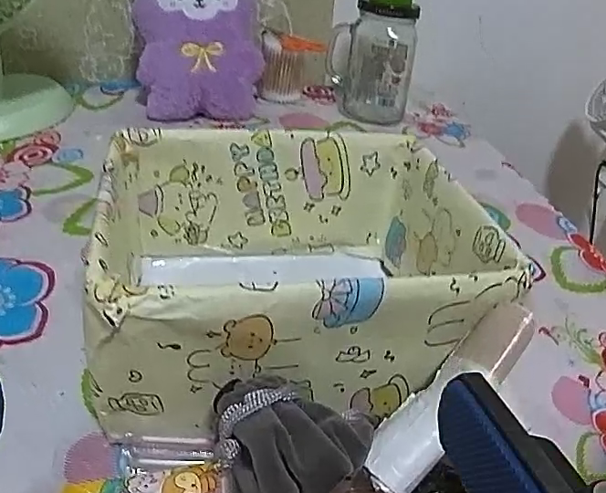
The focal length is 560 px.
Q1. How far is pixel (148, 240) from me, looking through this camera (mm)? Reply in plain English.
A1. The estimated depth of pixel (148, 240) from the camera is 346 mm.

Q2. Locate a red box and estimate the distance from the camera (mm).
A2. I can't see the red box here.

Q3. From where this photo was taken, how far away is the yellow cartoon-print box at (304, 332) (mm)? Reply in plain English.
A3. The range from the camera to the yellow cartoon-print box at (304, 332) is 219 mm.

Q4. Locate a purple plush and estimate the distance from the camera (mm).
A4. (198, 31), 548 mm

